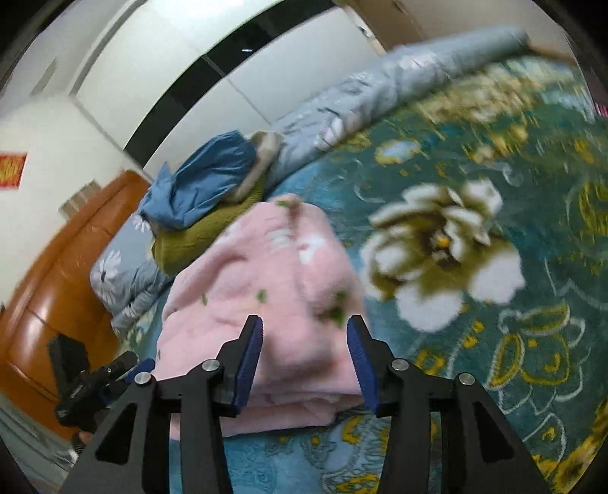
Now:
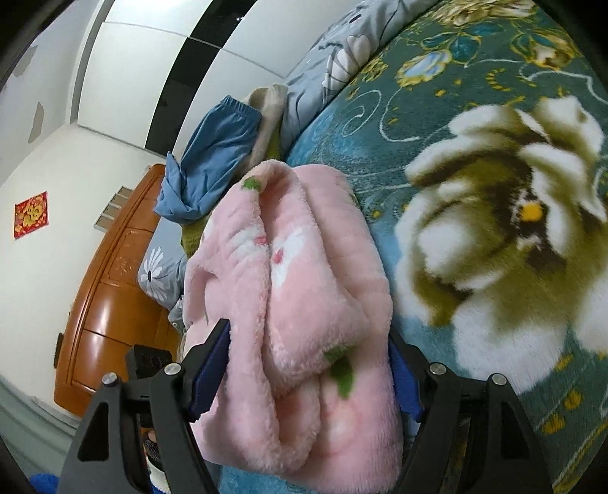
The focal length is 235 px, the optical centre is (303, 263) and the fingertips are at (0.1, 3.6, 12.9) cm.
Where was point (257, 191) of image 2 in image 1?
[288, 209]
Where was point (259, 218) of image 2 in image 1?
[290, 225]
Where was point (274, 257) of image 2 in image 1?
[300, 247]
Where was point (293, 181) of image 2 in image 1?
[305, 209]
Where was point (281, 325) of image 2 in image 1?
[313, 279]
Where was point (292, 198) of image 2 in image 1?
[306, 219]
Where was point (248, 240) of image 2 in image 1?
[284, 235]
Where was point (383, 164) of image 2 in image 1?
[355, 214]
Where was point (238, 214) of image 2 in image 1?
[277, 219]
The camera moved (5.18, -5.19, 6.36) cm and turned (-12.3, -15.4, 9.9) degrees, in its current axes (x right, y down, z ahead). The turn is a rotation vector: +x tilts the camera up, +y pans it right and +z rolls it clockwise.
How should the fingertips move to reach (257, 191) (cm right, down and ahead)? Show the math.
In image 1: (288, 209)
Lens distortion: small
Without the rotation = (288, 209) rotated by (12.3, 15.4, -9.9) degrees = (338, 149)
Parallax in x = 338 - 257 = 81 px
Pixels from centre = 338 - 303 = 35 px
Depth = (focal length * move right - pixels from centre * move ahead) / parallax = (235 * 5.18 - 35 * 6.36) / 81 = (1217.3 - 222.6) / 81 = 994.7 / 81 = 12.3 cm
Right of the camera: about -2.5 cm
Down from the camera: about -3.9 cm
From the fingertips = (right, down, depth) - fingertips = (-2.5, -3.9, 12.3) - (0.1, 3.6, 12.9) = (-2.6, -7.5, -0.6) cm
Is that point where the fingertips would close? no
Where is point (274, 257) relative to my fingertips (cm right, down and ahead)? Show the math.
In image 1: (300, 247)
Lens distortion: small
Without the rotation = (300, 247) rotated by (12.3, 15.4, -9.9) degrees = (358, 188)
Parallax in x = 358 - 274 = 84 px
Pixels from centre = 358 - 303 = 55 px
Depth = (focal length * move right - pixels from centre * move ahead) / parallax = (235 * 5.18 - 55 * 6.36) / 84 = (1217.3 - 349.8) / 84 = 867.5 / 84 = 10.3 cm
Right of the camera = (x - centre x) * depth / focal length = (274 - 303) * 10.3 / 235 = -1.3 cm
Down from the camera = (y - centre y) * depth / focal length = (257 - 263) * 10.3 / 235 = -0.3 cm
From the fingertips = (right, down, depth) - fingertips = (-1.3, -0.3, 10.3) - (0.1, 3.6, 12.9) = (-1.4, -3.9, -2.6) cm
Is that point where the fingertips would close? no
